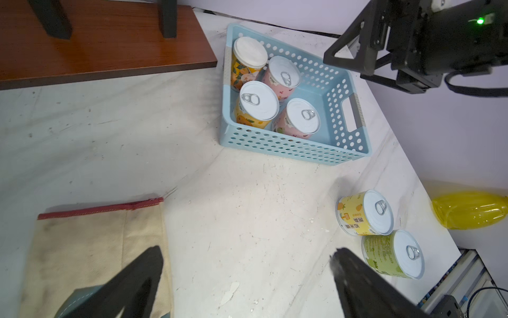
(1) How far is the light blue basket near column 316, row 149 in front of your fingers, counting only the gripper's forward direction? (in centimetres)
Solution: Roughly 23.2 centimetres.
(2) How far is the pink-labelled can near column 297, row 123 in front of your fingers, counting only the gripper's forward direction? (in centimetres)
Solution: Roughly 25.4 centimetres.
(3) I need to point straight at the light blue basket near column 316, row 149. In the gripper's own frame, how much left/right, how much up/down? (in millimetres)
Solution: Right 121 millimetres / down 47 millimetres.
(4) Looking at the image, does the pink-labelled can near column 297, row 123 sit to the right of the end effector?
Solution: Yes.
